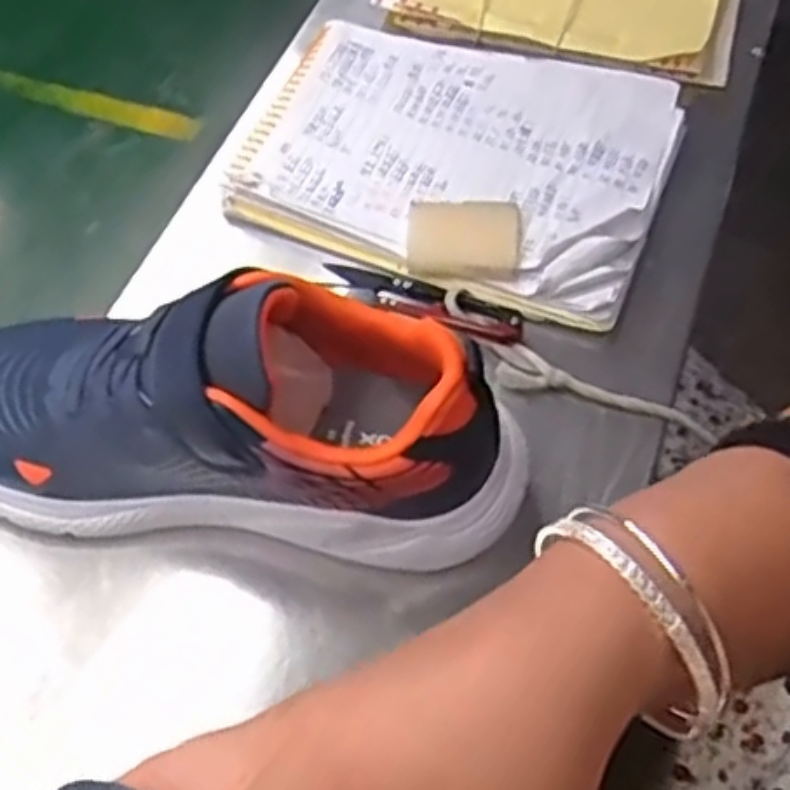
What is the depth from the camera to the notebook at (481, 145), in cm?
53.8
